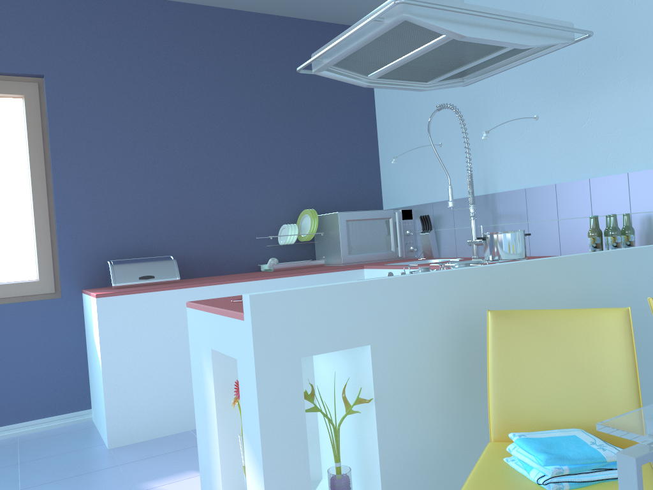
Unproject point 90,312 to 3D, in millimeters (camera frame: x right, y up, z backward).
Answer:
(-1228, -354, -2948)

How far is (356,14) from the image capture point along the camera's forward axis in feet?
13.1

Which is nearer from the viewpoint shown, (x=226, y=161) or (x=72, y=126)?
(x=72, y=126)

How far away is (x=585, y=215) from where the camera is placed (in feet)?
9.09

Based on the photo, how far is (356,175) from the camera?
4178 millimetres

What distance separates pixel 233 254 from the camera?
370cm

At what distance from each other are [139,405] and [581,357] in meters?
2.16

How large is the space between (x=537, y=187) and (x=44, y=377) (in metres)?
2.89

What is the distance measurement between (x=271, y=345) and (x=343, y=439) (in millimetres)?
508

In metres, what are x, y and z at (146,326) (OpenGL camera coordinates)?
(-0.90, -0.41, -2.83)

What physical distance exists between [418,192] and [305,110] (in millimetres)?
980

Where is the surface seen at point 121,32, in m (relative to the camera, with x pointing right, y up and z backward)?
(-1.23, 1.28, -3.40)

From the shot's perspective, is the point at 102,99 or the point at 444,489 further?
the point at 102,99

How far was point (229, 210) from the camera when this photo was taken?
12.1ft

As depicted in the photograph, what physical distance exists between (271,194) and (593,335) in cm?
271

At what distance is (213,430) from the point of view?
1.75 meters

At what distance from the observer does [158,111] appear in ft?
11.4

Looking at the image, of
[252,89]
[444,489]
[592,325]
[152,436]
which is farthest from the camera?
[252,89]

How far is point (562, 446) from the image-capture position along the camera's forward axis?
3.98 ft

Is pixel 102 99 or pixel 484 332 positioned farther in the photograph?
pixel 102 99

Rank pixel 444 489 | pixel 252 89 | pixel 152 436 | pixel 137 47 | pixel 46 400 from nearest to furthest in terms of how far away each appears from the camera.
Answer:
pixel 444 489
pixel 152 436
pixel 46 400
pixel 137 47
pixel 252 89

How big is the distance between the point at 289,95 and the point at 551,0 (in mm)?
1768

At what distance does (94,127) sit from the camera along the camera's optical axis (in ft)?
10.9
